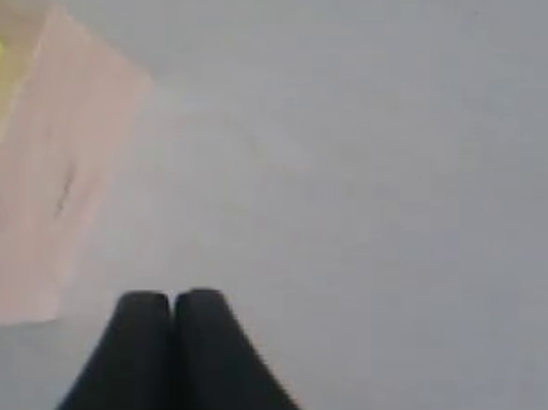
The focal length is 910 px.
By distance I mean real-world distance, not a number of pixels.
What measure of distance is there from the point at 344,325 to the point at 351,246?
2.2 centimetres

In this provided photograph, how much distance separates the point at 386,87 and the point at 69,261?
4.15 inches

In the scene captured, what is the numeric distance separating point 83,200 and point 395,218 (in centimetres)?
8.8

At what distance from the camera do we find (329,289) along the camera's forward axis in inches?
10.40

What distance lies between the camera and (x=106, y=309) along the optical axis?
0.275 metres

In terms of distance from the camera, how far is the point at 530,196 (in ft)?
0.844

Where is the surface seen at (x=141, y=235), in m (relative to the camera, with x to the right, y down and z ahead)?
(-0.040, 0.009, 0.274)

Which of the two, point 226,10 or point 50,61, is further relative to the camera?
point 226,10

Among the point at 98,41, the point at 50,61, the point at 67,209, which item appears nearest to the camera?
the point at 50,61

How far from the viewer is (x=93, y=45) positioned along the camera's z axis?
22.6 centimetres

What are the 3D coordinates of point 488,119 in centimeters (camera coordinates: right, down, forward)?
(5.9, -2.4, 26.1)

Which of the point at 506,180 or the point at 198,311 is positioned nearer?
the point at 198,311

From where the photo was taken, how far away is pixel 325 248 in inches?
10.44

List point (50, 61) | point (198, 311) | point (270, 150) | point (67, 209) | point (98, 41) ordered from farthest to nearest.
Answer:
point (270, 150) > point (67, 209) > point (98, 41) > point (50, 61) > point (198, 311)

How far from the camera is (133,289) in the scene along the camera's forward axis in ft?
0.899

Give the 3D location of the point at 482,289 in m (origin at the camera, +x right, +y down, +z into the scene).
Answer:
(0.055, 0.022, 0.257)

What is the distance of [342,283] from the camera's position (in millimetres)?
264

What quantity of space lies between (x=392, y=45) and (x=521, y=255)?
67 millimetres

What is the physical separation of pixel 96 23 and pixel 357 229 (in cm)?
10.4

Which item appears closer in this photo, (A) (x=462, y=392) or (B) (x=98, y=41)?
(B) (x=98, y=41)

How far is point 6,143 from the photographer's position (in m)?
0.203

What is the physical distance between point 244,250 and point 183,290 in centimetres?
2.2

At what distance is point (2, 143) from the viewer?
7.91 inches
